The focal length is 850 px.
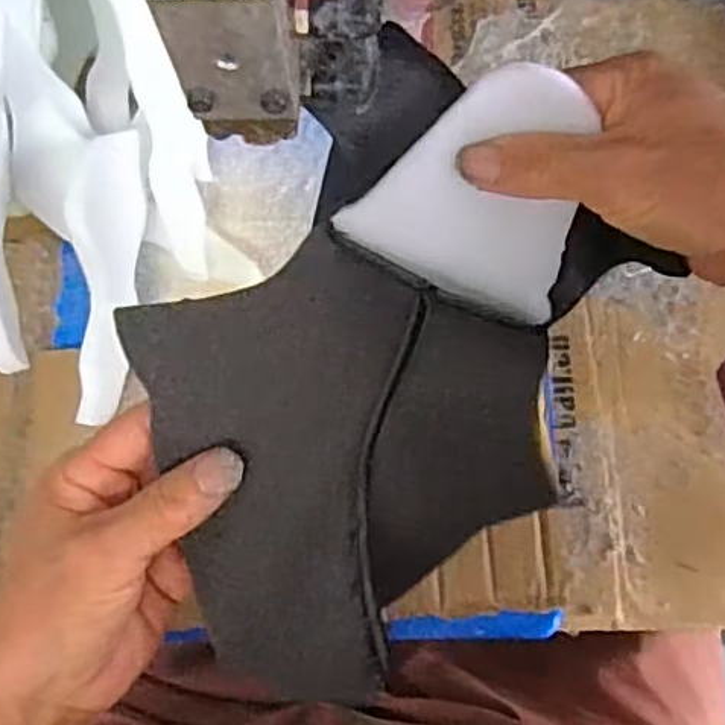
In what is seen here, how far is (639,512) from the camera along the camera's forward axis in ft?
1.615

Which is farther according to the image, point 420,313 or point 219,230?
point 219,230

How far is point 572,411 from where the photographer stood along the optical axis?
506mm

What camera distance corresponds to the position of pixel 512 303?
353 mm

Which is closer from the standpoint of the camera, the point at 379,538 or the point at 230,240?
the point at 379,538

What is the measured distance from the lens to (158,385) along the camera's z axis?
336mm

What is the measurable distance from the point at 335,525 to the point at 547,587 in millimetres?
195

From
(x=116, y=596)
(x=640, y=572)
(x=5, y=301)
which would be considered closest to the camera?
(x=116, y=596)

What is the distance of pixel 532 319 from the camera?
14.01 inches

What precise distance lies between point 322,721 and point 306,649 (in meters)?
0.192

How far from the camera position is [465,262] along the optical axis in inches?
13.59

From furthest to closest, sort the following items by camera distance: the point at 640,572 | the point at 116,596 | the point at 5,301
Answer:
the point at 640,572 > the point at 5,301 > the point at 116,596

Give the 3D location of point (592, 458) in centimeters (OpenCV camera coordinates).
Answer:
(13.4, 5.6, 49.8)

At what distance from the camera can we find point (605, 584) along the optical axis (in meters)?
0.483

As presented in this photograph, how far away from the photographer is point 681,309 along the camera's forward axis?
0.526m

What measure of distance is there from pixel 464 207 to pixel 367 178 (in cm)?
4.0

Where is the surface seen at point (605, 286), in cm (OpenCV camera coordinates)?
(15.1, -4.7, 52.6)

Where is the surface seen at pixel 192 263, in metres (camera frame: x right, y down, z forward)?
(-0.101, -0.059, 0.501)

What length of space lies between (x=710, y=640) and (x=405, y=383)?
354 mm

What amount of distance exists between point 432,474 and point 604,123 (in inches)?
5.99

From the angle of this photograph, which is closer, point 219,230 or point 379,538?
point 379,538

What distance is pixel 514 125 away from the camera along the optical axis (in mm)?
316
